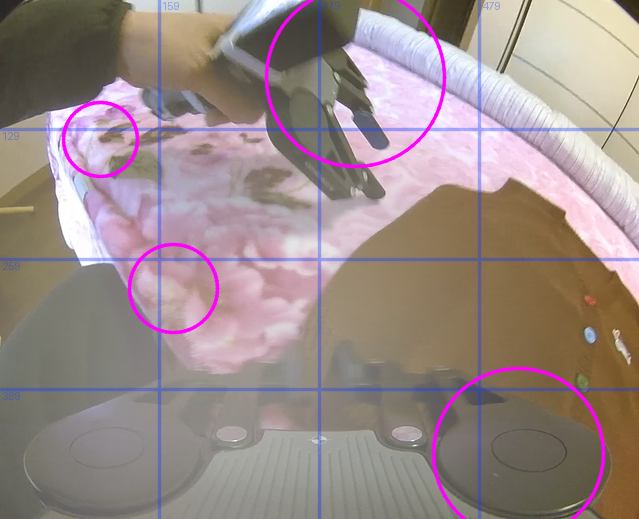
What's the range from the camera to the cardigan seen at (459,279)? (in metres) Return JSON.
{"value_m": 0.208}
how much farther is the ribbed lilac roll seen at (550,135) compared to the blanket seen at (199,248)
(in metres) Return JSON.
{"value_m": 0.306}
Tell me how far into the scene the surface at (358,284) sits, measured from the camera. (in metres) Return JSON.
{"value_m": 0.182}
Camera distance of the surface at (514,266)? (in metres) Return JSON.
{"value_m": 0.237}
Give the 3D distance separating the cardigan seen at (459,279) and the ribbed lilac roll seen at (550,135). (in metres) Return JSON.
{"value_m": 0.629}
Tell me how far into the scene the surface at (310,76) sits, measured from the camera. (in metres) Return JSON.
{"value_m": 0.165}
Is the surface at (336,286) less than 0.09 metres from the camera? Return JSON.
{"value": false}
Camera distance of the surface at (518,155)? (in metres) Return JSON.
{"value_m": 0.477}
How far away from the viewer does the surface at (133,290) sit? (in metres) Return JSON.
{"value_m": 0.167}
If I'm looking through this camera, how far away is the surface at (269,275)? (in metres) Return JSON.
{"value_m": 0.187}
